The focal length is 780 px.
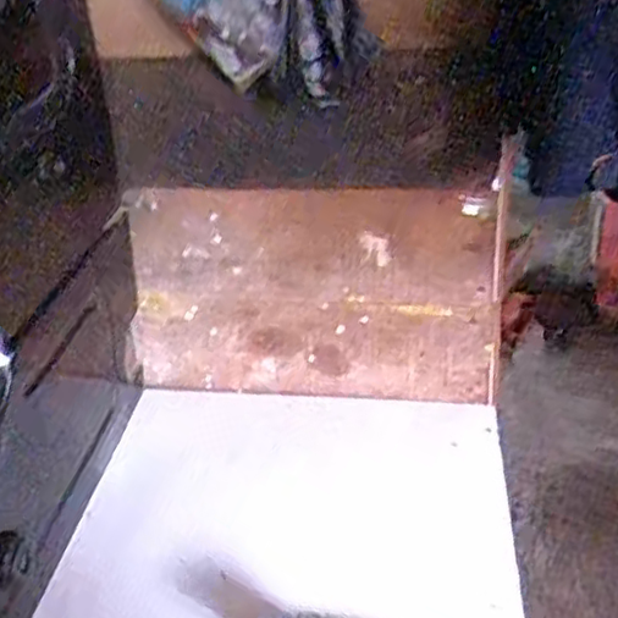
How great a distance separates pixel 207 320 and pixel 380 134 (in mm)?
395

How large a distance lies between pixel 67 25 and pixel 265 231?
37.7cm

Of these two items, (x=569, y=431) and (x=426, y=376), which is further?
(x=569, y=431)

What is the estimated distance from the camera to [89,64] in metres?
1.03

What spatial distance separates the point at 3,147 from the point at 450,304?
0.66 m

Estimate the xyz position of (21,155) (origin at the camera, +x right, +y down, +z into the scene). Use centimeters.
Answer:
(-40.3, -21.5, 106.6)

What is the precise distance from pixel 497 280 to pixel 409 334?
0.15 m

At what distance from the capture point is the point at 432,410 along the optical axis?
119.7 cm

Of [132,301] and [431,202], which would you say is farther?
[132,301]

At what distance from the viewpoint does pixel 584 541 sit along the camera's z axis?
1668 mm

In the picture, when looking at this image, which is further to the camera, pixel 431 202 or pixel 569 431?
pixel 569 431

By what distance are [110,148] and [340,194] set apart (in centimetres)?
35.2

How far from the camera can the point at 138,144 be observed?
1.12 meters

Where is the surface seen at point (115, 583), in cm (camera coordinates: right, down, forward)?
(-23.6, 33.5, 95.2)

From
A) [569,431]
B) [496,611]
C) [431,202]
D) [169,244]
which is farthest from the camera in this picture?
[569,431]

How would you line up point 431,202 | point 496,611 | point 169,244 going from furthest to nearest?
point 169,244 > point 431,202 > point 496,611

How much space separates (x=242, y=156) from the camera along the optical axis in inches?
43.47

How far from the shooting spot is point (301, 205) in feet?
3.47

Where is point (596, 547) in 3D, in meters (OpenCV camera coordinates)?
(0.591, 0.492, 1.675)

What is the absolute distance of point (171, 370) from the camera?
4.045 feet

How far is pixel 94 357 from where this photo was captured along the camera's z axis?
3.963ft

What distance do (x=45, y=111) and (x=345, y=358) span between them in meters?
0.56

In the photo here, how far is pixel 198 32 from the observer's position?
0.94 metres
